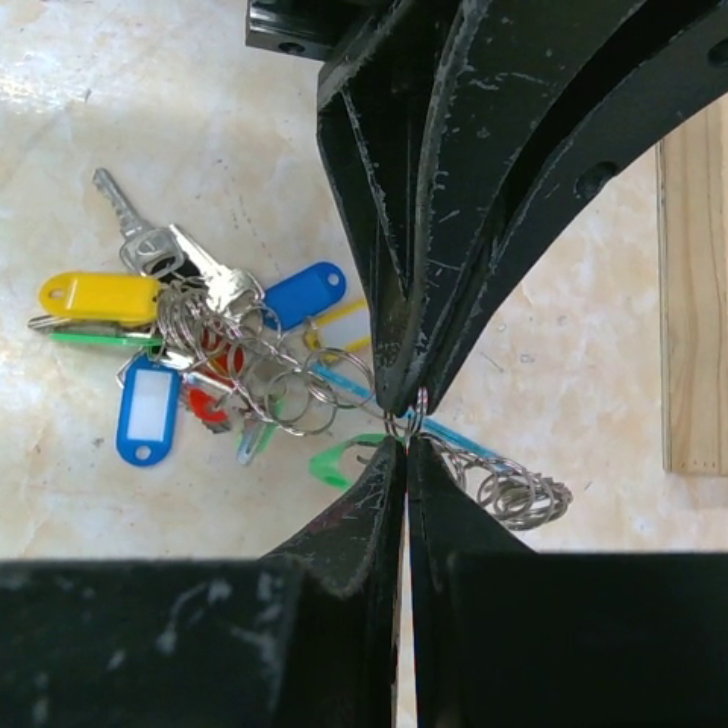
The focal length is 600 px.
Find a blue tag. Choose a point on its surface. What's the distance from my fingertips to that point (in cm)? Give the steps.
Where the fingertips would meet: at (411, 449), depth: about 14.9 cm
Blue tag: at (296, 299), depth: about 28.6 cm
Forward = object depth - fingertip depth = 28.6 - 14.9 = 13.7 cm
Right of the fingertips: about -5.9 cm
Down from the fingertips: about -5.4 cm
Distance = sqrt(forward^2 + right^2 + down^2) = sqrt(13.7^2 + (-5.9)^2 + (-5.4)^2) = 15.9 cm
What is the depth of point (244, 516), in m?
0.276
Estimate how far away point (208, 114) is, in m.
0.281
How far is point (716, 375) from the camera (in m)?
0.377
